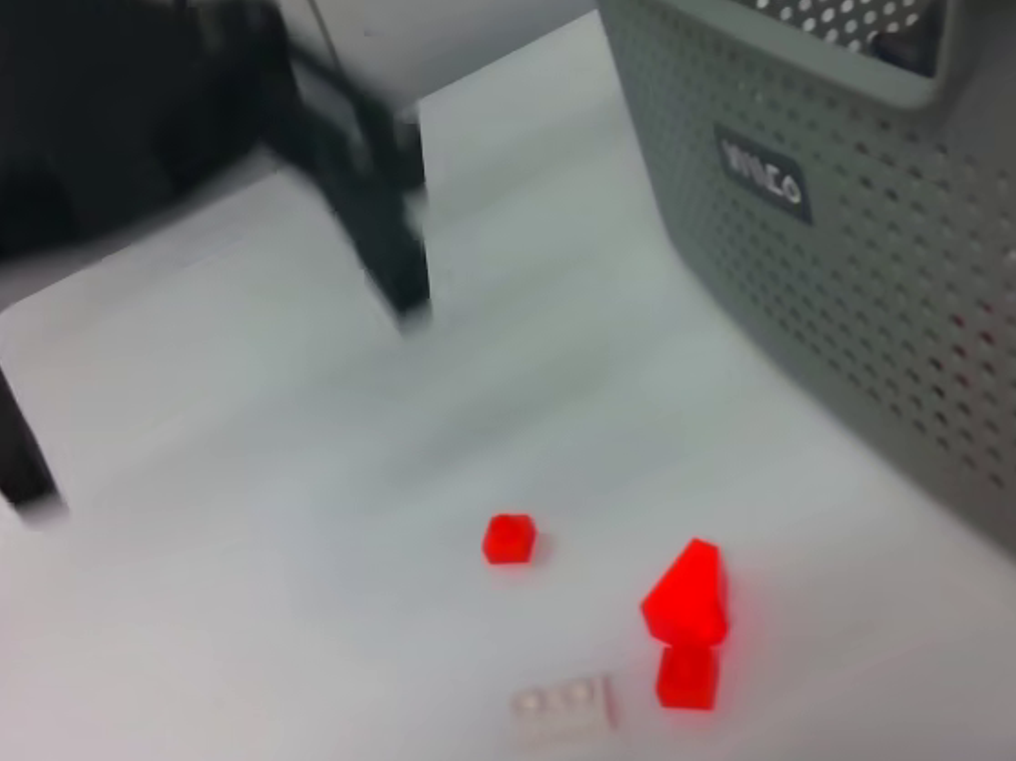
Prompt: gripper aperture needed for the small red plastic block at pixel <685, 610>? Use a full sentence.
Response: Width-wise, the small red plastic block at pixel <685, 610> comes in at 0.023 m.

